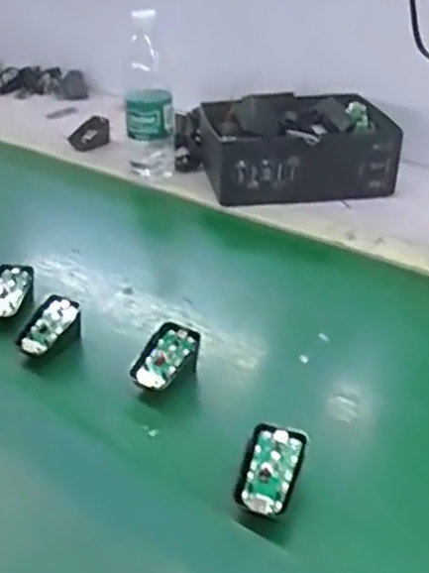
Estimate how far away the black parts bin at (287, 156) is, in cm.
95.5
